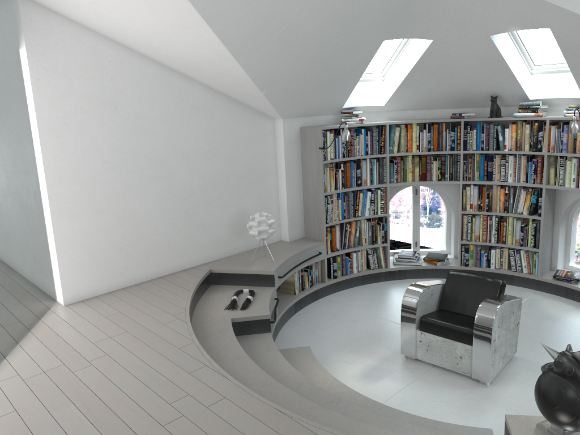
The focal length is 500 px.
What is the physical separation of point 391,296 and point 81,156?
150 inches

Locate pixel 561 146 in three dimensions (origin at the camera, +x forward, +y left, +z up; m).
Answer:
(5.58, -3.02, 0.62)

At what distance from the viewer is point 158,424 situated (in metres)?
2.74

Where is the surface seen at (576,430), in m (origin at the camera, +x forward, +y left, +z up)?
(2.55, -1.45, -1.16)

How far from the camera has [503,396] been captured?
157 inches

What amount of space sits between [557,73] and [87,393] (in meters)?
5.61

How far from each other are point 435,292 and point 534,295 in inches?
76.0

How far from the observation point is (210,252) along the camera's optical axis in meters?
5.47

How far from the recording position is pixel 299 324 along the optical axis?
17.8ft

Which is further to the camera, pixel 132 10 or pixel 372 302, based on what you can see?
pixel 372 302

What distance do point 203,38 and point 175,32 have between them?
23 centimetres

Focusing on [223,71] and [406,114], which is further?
[406,114]

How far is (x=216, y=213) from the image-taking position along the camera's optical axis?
17.9 ft

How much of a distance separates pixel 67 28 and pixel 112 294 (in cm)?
237

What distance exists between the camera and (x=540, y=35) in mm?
17196

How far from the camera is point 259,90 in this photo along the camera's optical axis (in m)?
4.90

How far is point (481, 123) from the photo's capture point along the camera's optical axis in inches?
240

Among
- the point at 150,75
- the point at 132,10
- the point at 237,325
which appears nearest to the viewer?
the point at 132,10

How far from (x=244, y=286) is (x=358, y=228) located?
6.04 feet

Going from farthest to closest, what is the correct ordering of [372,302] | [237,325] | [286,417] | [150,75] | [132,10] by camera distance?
[372,302] → [150,75] → [237,325] → [132,10] → [286,417]

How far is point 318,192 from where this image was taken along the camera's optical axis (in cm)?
595

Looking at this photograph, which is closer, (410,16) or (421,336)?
(421,336)

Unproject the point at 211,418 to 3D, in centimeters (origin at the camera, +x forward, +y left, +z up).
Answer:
(277, 43, -119)
